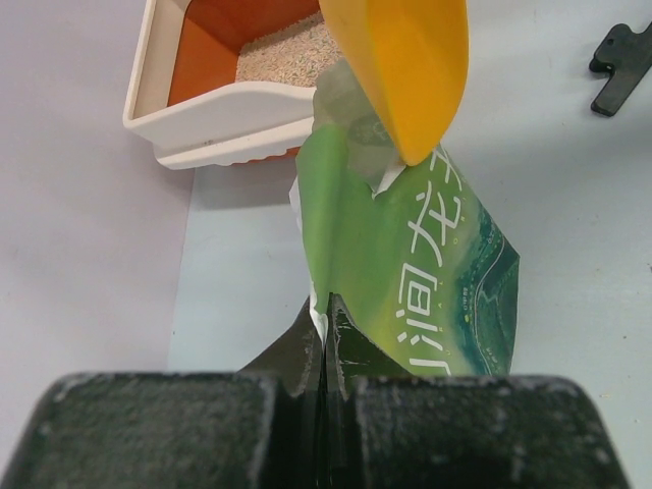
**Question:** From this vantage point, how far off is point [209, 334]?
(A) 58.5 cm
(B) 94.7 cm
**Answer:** (A)

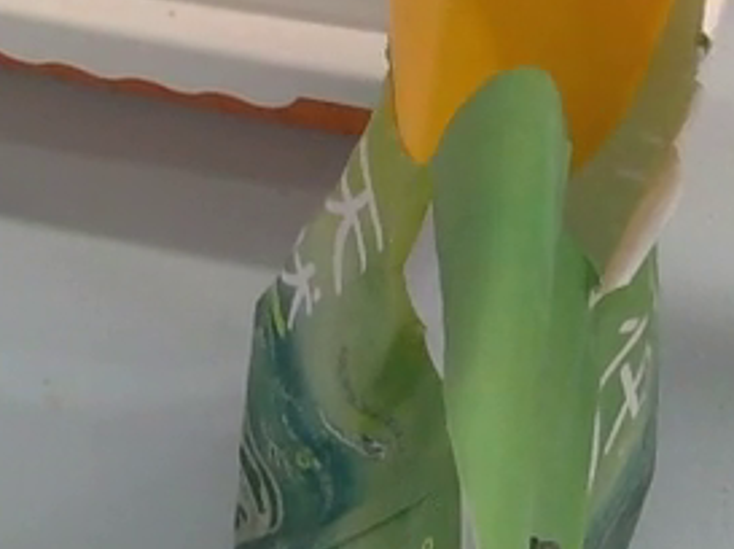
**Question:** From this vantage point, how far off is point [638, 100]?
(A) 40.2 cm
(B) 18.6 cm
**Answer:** (B)

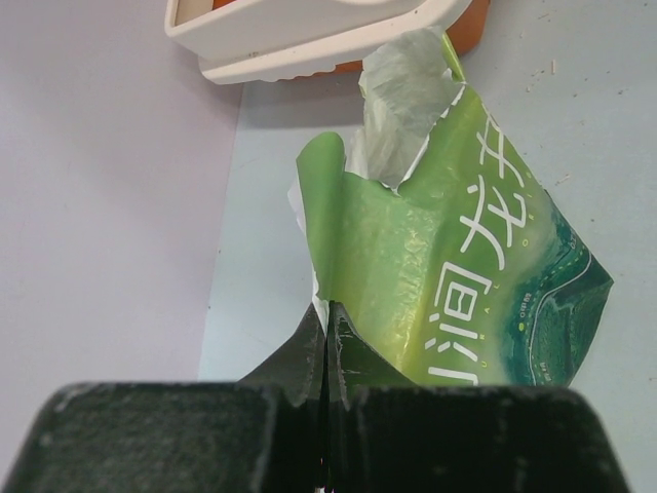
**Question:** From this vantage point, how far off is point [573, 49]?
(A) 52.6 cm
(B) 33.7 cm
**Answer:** (B)

